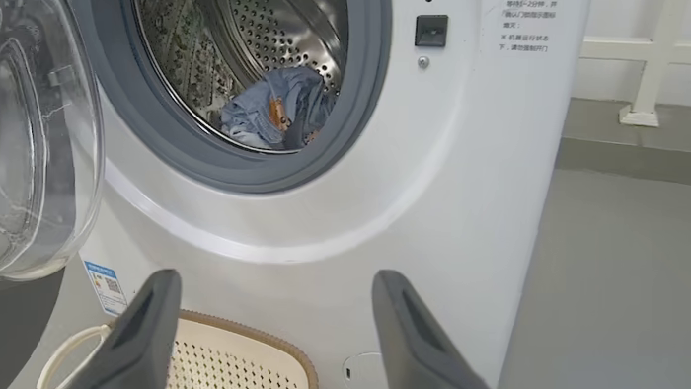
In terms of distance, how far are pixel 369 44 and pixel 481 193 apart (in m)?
0.136

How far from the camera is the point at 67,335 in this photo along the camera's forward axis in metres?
0.682

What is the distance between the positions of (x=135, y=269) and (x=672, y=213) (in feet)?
2.999

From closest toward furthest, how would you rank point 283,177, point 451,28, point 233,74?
point 451,28 < point 283,177 < point 233,74

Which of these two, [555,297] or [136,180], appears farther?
[555,297]

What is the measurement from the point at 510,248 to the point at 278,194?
21.4cm

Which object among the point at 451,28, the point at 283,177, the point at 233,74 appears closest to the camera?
the point at 451,28

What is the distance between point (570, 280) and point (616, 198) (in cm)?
29.8

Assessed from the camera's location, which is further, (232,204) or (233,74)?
(233,74)

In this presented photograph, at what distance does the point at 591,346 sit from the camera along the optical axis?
2.203 ft

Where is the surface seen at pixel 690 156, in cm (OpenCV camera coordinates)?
(63.2, -7.0, 100.0)

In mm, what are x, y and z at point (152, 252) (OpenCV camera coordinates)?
(-240, 72, 572)

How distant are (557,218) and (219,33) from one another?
0.664 meters

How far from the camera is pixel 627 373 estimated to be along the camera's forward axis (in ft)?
2.068

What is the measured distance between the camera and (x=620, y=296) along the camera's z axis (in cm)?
75.3

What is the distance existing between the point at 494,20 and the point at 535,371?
1.543ft

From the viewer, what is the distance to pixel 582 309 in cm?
72.9

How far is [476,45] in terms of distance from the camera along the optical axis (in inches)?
13.29

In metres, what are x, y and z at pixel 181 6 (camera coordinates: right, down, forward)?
(-0.226, -0.261, 0.641)

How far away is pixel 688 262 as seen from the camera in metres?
0.823

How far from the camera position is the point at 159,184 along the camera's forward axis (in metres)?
0.526

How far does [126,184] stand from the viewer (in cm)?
53.5

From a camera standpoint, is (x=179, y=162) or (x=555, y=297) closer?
(x=179, y=162)
